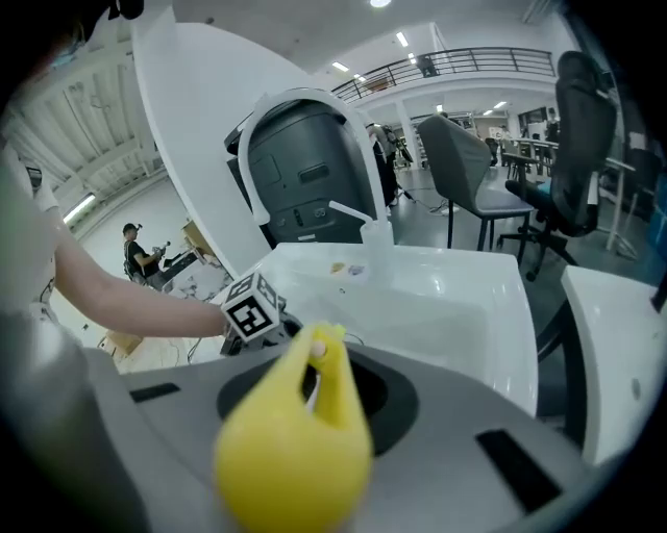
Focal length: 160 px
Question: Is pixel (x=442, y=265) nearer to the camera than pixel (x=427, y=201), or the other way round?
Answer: Pixel (x=442, y=265).

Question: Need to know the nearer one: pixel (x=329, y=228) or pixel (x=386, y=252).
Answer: Pixel (x=386, y=252).

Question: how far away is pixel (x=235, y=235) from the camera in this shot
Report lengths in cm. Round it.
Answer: Approximately 71 cm.

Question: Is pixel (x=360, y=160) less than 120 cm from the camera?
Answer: Yes.

